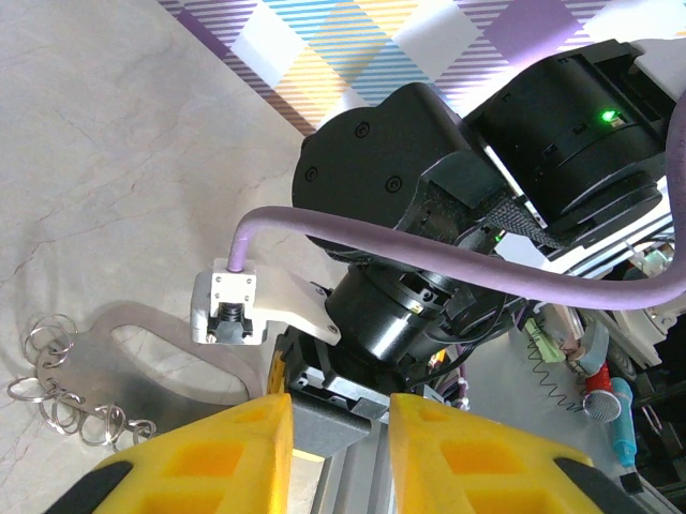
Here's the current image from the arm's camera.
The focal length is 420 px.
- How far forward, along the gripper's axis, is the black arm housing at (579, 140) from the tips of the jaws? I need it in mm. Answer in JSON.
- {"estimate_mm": 107}
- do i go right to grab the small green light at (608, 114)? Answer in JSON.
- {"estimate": true}
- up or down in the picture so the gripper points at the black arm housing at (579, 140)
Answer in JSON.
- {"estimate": "up"}
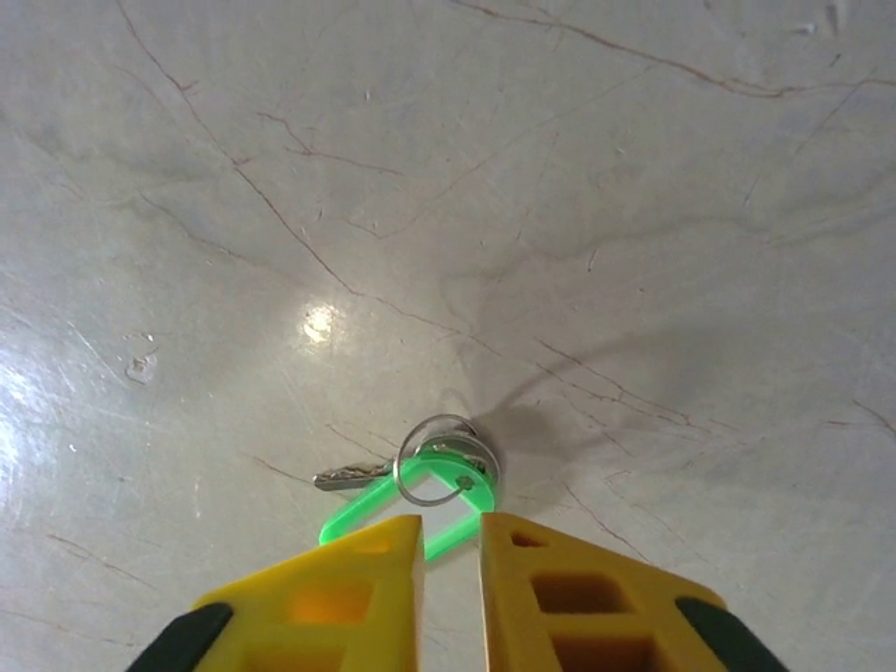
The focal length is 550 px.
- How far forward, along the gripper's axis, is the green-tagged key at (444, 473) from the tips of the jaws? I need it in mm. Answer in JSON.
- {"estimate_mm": 21}
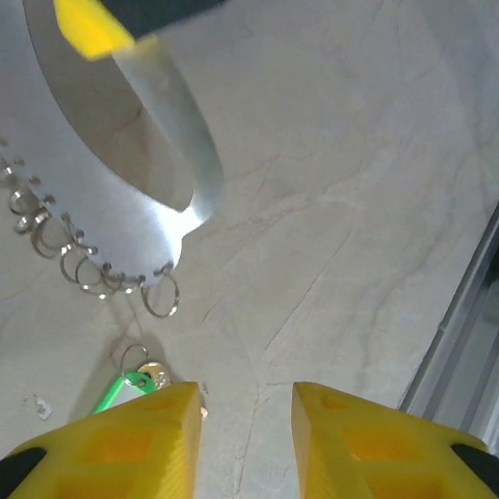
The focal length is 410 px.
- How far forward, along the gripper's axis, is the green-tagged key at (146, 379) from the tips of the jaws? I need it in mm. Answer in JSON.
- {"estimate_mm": 81}
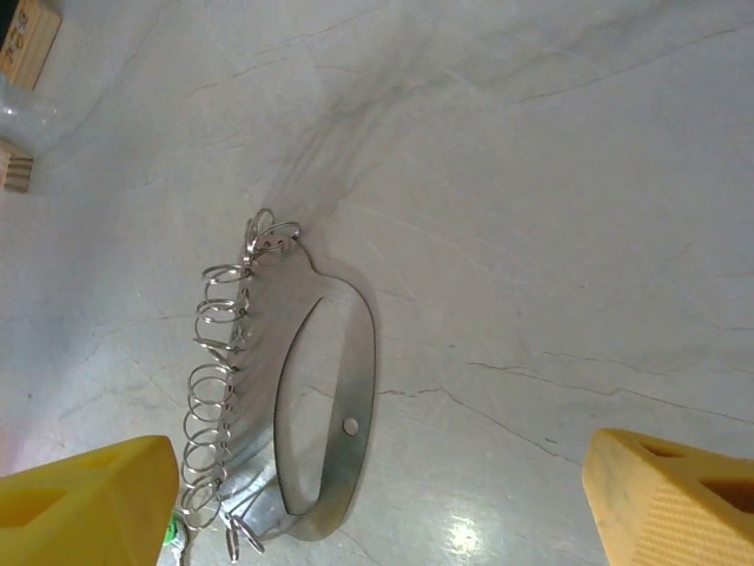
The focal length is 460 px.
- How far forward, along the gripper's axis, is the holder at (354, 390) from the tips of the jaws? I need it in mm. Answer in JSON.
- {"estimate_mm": 93}
